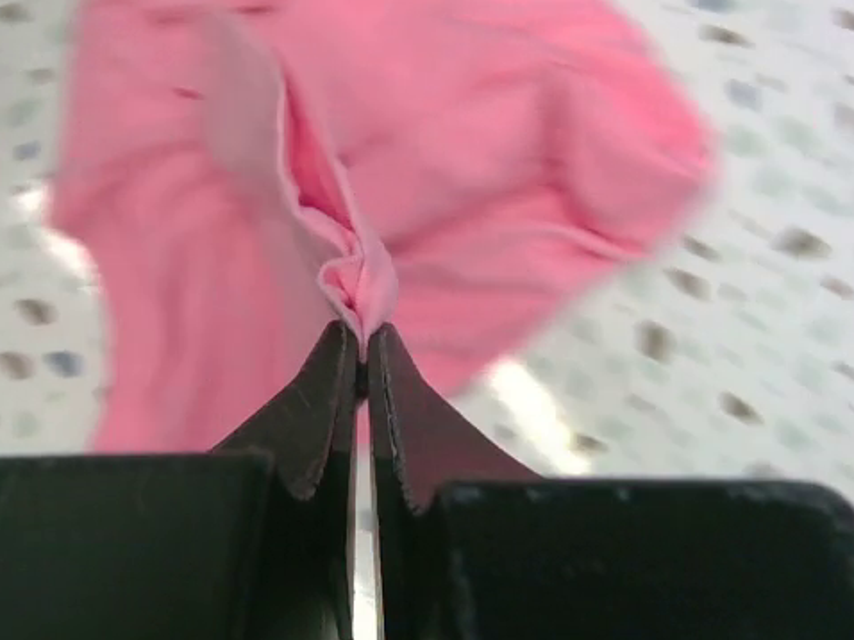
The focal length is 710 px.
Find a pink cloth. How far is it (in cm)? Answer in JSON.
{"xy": [317, 127], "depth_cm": 35.3}
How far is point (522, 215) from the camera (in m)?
0.38
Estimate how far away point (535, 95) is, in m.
0.38
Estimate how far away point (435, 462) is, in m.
0.08
